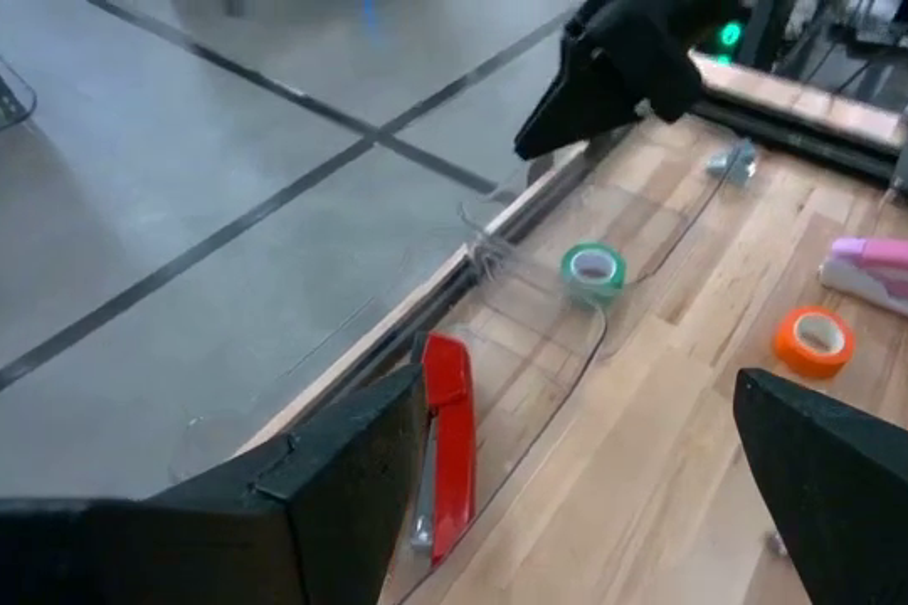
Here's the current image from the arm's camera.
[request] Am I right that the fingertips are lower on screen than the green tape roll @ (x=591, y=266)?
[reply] yes
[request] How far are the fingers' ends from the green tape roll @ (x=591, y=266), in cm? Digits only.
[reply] 43.9
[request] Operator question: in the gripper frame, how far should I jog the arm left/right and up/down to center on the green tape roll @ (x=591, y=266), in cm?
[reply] right by 4.6, down by 9.2
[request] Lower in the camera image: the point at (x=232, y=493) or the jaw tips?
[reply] the point at (x=232, y=493)
